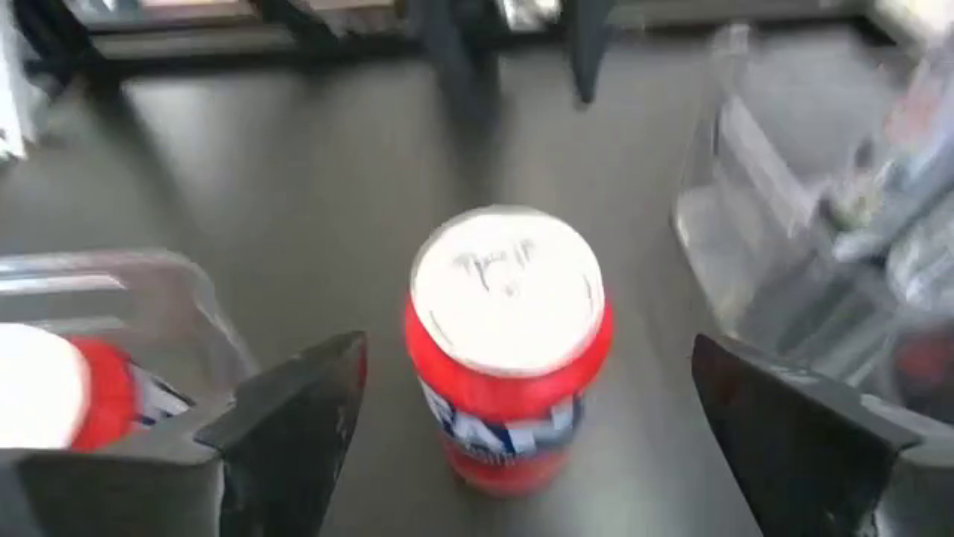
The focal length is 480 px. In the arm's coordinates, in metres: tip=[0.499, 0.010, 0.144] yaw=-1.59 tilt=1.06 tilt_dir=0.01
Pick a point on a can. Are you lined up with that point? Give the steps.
Can: at (507, 351)
Where the gripper would land if lowered vertically: (529, 394)
Error right in the picture ≈ -0.005 m
Error up in the picture ≈ 0.007 m
Picture right, in the arm's axes = (cos(yaw), sin(yaw)) = (cos(-1.59), sin(-1.59)) = (-0.019, -1.000)
Picture up, in the arm's axes = (-sin(yaw), cos(yaw)) = (1.000, -0.019)
Move = error right * picture right + error up * picture up = -0.005 * (-0.019, -1.000) + 0.007 * (1.000, -0.019) = (0.007, 0.005) m
Target = tip + move = (0.499, 0.010) + (0.007, 0.005) = (0.506, 0.015) m
Distance to move = sqrt(0.007^2 + 0.005^2) = 0.009 m
Lined up (within 0.02 m)? 0.009 < 0.02, so yes
